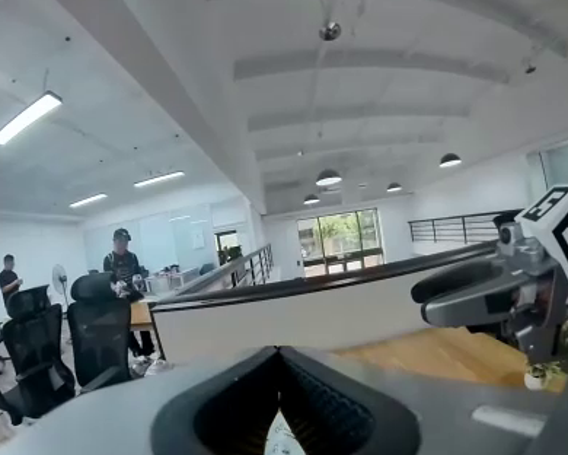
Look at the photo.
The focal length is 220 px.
The camera sees the spot at pixel 421,346 at a depth of 0.65 meters.
The camera is separated from the spot at pixel 233,317 by 0.77 meters.
The spot at pixel 318,152 is at a depth of 5.91 meters.
The camera is separated from the spot at pixel 93,108 by 2.59 meters.
Of the spot at pixel 214,253 and the spot at pixel 372,59, the lower depth value goes to the spot at pixel 372,59.
A straight line from the spot at pixel 214,253 to the spot at pixel 318,152 would be 3.87 meters long.
Measured from the camera, the spot at pixel 372,349 is 0.72 meters away.
